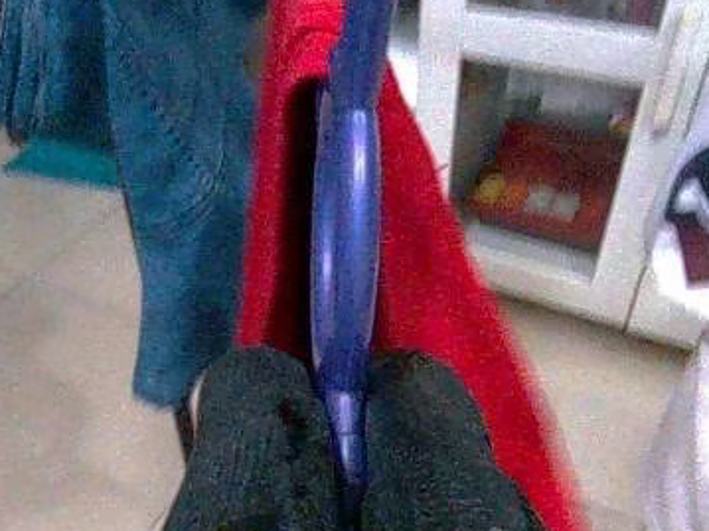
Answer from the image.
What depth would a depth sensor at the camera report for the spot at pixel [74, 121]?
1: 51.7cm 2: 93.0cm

1: 51.7cm

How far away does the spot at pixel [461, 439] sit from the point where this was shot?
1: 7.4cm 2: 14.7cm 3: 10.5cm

1: 7.4cm

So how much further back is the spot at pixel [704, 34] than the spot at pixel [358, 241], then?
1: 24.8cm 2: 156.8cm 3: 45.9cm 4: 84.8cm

4: 84.8cm

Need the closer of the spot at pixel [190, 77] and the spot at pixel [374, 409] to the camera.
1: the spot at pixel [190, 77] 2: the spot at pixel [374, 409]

2: the spot at pixel [374, 409]

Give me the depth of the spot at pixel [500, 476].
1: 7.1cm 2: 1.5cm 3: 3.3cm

1: 7.1cm

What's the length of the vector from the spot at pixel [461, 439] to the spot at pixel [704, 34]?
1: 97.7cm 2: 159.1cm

1: 97.7cm

